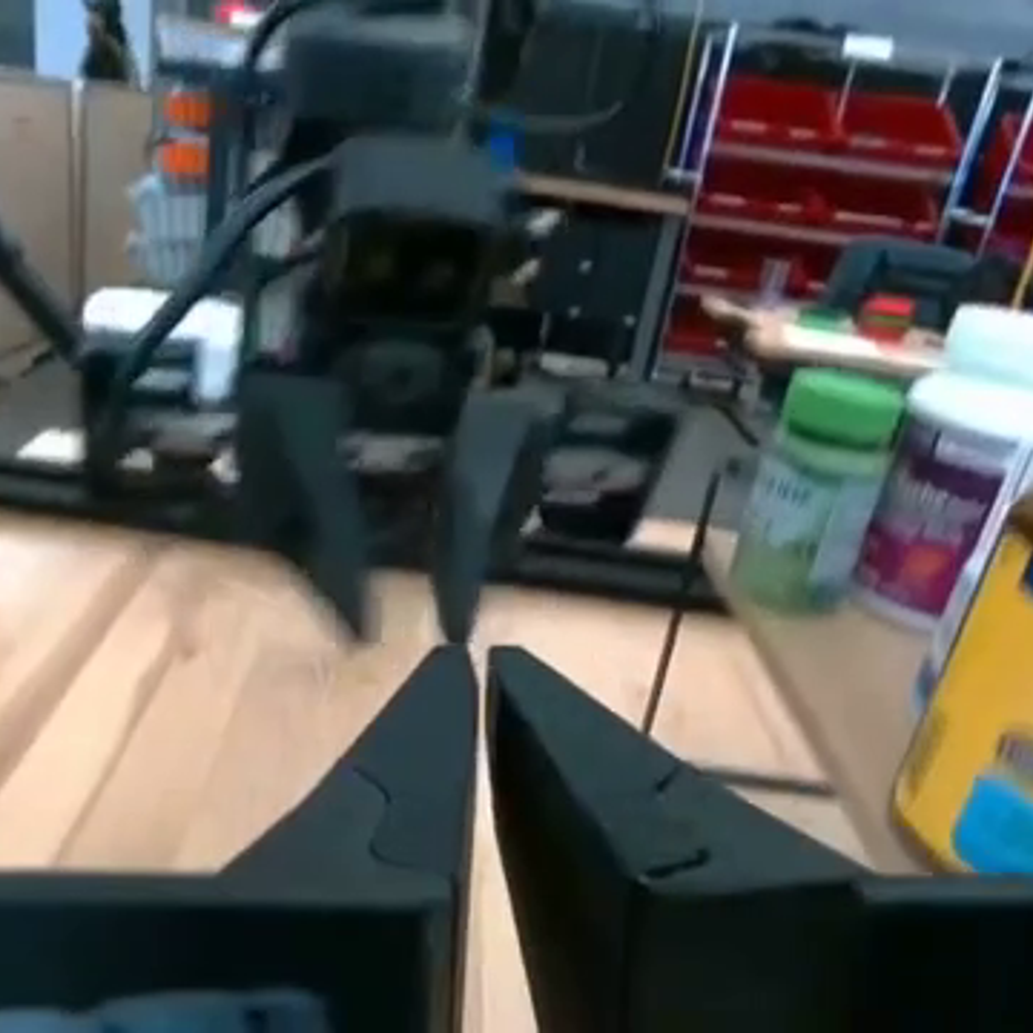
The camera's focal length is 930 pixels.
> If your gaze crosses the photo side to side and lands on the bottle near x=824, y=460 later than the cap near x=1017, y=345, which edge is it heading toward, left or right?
Left
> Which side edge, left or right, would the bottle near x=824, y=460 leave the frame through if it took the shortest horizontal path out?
Right
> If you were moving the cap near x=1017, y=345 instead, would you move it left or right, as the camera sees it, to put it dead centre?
Left
